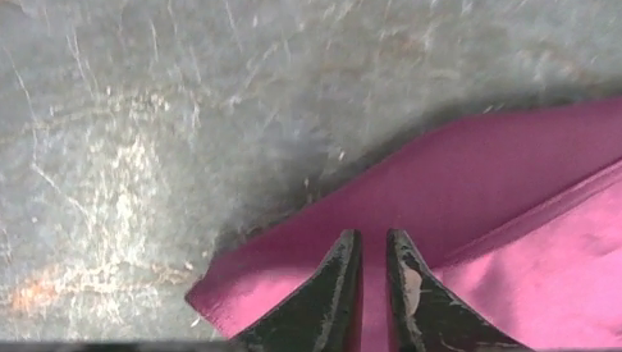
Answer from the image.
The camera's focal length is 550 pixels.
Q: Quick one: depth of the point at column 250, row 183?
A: 19.8 centimetres
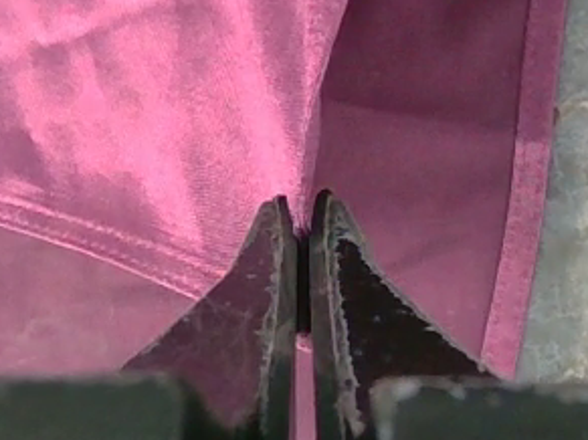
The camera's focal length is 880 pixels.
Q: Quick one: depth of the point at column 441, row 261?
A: 20.9 centimetres
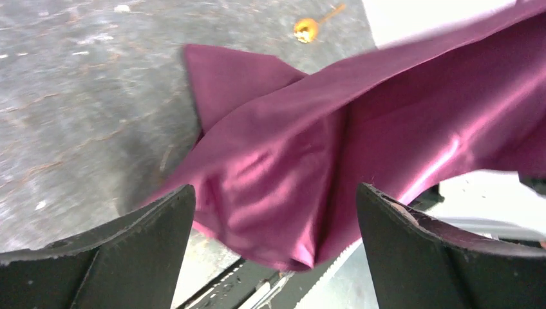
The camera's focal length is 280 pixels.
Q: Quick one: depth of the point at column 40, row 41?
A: 25.4 centimetres
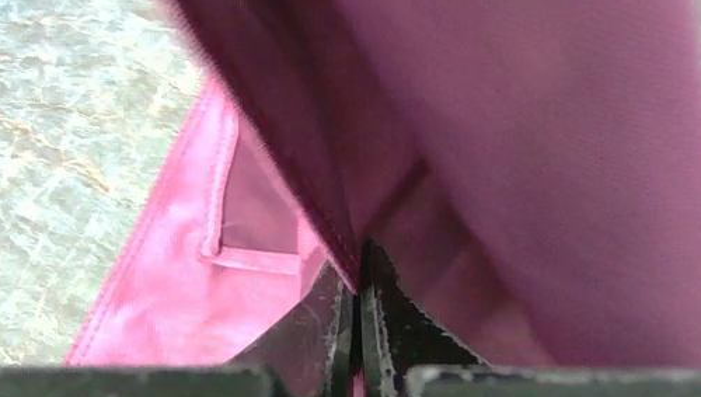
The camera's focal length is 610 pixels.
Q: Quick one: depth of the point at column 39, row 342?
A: 24.5 centimetres
